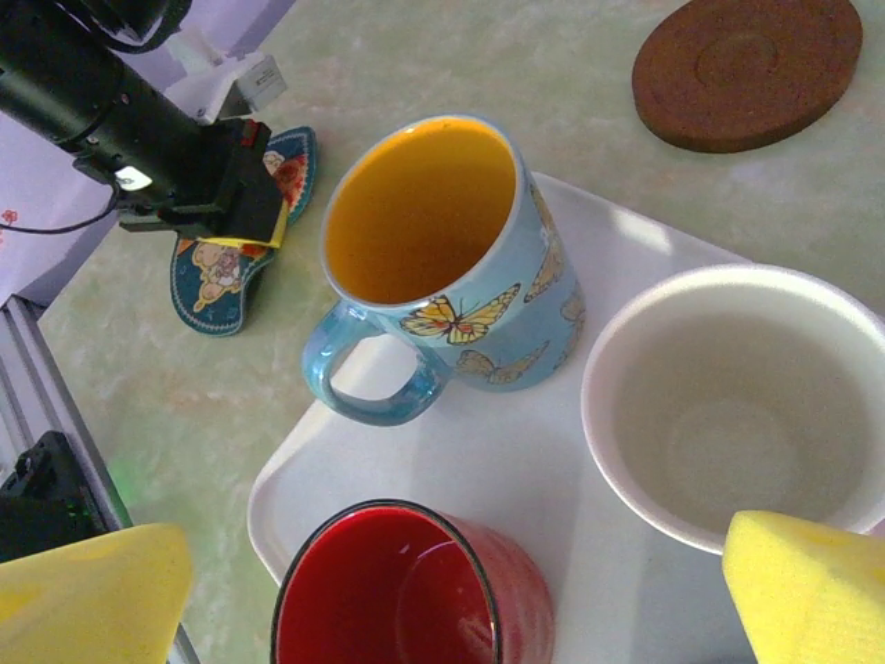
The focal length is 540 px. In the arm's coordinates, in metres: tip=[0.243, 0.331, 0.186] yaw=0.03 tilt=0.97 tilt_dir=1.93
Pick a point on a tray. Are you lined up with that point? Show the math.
Tray: pixel (455, 457)
Going straight down, the gripper lands at: (623, 573)
Gap right in the image: about -0.076 m
Gap up in the image: about 0.059 m
Image right, in the arm's axes = (cos(yaw), sin(yaw)) = (cos(0.03), sin(0.03)) = (1.000, 0.030)
Image up, in the arm's axes = (-sin(yaw), cos(yaw)) = (-0.030, 1.000)
Move = gap right * image right + gap up * image up = -0.076 * (1.000, 0.030) + 0.059 * (-0.030, 1.000) = (-0.078, 0.057) m
New position = tip + move = (0.243, 0.331) + (-0.078, 0.057) = (0.165, 0.388) m
Distance to move = sqrt((-0.078)^2 + 0.057^2) = 0.097 m
Lined up (within 0.02 m)? 0.097 >= 0.02, so no
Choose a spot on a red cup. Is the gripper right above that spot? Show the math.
Red cup: pixel (401, 595)
Going straight down, the gripper lands at: (623, 573)
Gap right in the image: about -0.101 m
Gap up in the image: about -0.006 m
Image right, in the arm's axes = (cos(yaw), sin(yaw)) = (cos(0.03), sin(0.03)) = (1.000, 0.030)
Image up, in the arm's axes = (-sin(yaw), cos(yaw)) = (-0.030, 1.000)
Move = gap right * image right + gap up * image up = -0.101 * (1.000, 0.030) + (-0.006) * (-0.030, 1.000) = (-0.101, -0.009) m
New position = tip + move = (0.243, 0.331) + (-0.101, -0.009) = (0.142, 0.322) m
Distance to move = sqrt((-0.101)^2 + (-0.009)^2) = 0.101 m
Lined up (within 0.02 m)? 0.101 >= 0.02, so no
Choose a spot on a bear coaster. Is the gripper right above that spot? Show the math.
Bear coaster: pixel (230, 271)
Going straight down, the gripper lands at: (623, 573)
Gap right in the image: about -0.260 m
Gap up in the image: about 0.222 m
Image right, in the arm's axes = (cos(yaw), sin(yaw)) = (cos(0.03), sin(0.03)) = (1.000, 0.030)
Image up, in the arm's axes = (-sin(yaw), cos(yaw)) = (-0.030, 1.000)
Move = gap right * image right + gap up * image up = -0.260 * (1.000, 0.030) + 0.222 * (-0.030, 1.000) = (-0.267, 0.214) m
New position = tip + move = (0.243, 0.331) + (-0.267, 0.214) = (-0.024, 0.545) m
Distance to move = sqrt((-0.267)^2 + 0.214^2) = 0.342 m
Lined up (within 0.02 m)? 0.342 >= 0.02, so no
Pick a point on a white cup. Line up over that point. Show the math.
White cup: pixel (732, 415)
Going straight down, the gripper lands at: (623, 573)
Gap right in the image: about 0.056 m
Gap up in the image: about 0.060 m
Image right, in the arm's axes = (cos(yaw), sin(yaw)) = (cos(0.03), sin(0.03)) = (1.000, 0.030)
Image up, in the arm's axes = (-sin(yaw), cos(yaw)) = (-0.030, 1.000)
Move = gap right * image right + gap up * image up = 0.056 * (1.000, 0.030) + 0.060 * (-0.030, 1.000) = (0.054, 0.062) m
New position = tip + move = (0.243, 0.331) + (0.054, 0.062) = (0.297, 0.393) m
Distance to move = sqrt(0.054^2 + 0.062^2) = 0.082 m
Lined up already (within 0.02 m)? 0.082 >= 0.02, so no
